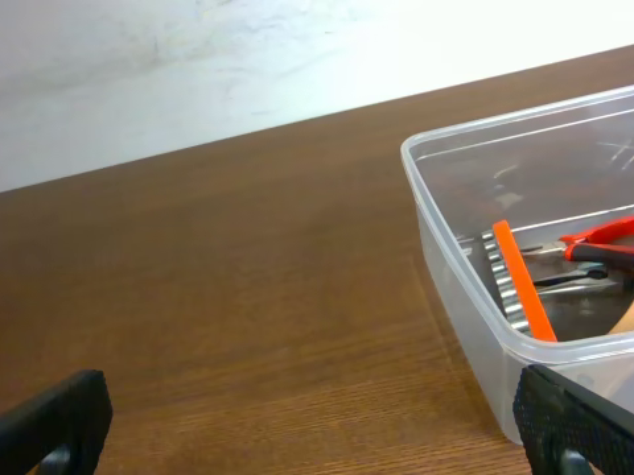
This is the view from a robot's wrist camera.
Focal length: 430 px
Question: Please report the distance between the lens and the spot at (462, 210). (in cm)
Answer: 32.4cm

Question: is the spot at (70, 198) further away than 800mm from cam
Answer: no

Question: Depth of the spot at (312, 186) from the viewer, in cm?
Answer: 46.0cm

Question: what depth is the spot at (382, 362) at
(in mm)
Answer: 277mm

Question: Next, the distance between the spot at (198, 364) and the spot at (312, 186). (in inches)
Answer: 8.9in

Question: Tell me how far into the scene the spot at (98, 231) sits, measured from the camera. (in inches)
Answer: 18.8in

